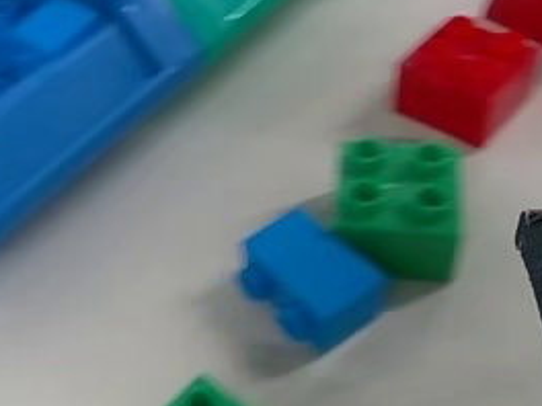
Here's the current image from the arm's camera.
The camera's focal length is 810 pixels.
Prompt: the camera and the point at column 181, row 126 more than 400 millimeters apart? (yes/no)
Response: no

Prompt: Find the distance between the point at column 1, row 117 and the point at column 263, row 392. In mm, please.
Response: around 93 millimeters

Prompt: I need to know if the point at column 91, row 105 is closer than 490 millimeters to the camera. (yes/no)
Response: yes

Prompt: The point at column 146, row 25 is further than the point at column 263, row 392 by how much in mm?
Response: around 32 millimeters

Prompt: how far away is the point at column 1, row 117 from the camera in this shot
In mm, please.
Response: around 197 millimeters

